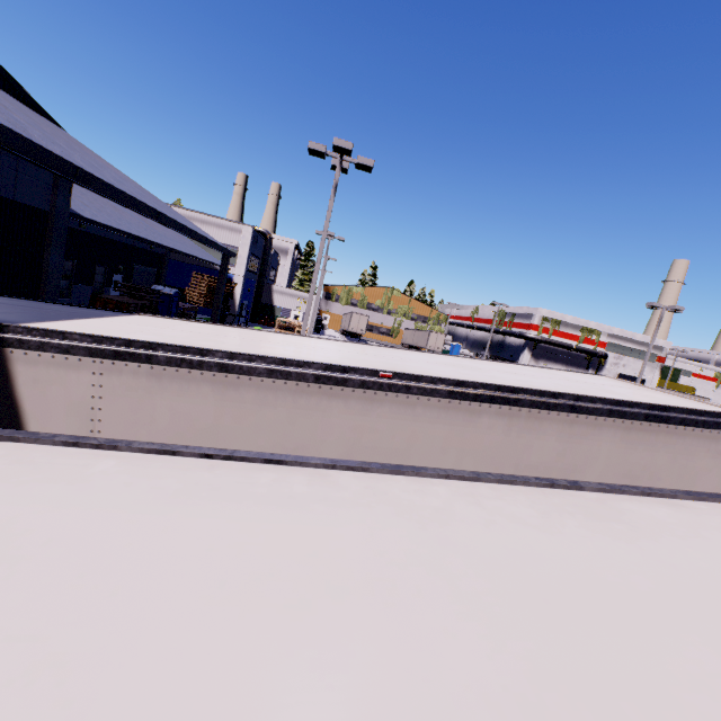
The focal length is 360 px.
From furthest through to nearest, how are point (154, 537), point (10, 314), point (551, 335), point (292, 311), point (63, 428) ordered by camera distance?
point (551, 335) > point (292, 311) > point (10, 314) > point (63, 428) > point (154, 537)

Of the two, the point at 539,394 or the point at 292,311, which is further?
the point at 292,311

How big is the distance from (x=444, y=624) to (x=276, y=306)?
46845 mm

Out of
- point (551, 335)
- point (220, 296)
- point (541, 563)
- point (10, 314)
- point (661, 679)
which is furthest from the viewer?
point (551, 335)

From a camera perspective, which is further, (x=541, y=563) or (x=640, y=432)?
(x=640, y=432)

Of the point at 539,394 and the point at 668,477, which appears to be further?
the point at 668,477

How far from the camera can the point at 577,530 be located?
129 cm

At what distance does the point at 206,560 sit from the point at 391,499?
650mm

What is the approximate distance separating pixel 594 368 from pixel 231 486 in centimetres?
6494

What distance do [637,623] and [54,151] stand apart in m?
6.91

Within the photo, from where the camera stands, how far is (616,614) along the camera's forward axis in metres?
0.92

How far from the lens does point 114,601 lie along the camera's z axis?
0.75 metres

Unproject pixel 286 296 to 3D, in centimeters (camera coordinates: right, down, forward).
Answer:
(-933, -805, 4559)

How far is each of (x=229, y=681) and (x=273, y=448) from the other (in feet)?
11.0

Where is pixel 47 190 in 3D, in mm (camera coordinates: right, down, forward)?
(-10508, -5699, 12117)

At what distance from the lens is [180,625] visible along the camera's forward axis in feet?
2.36

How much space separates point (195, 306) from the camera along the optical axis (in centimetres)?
2875

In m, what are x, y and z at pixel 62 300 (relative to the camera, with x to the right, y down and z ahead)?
(-18.68, -3.78, 22.59)

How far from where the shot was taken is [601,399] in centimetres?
425

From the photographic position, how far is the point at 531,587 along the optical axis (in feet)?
3.19

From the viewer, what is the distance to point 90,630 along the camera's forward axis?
0.69 meters

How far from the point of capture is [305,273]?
6225 cm

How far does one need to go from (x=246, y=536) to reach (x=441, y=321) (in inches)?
2781
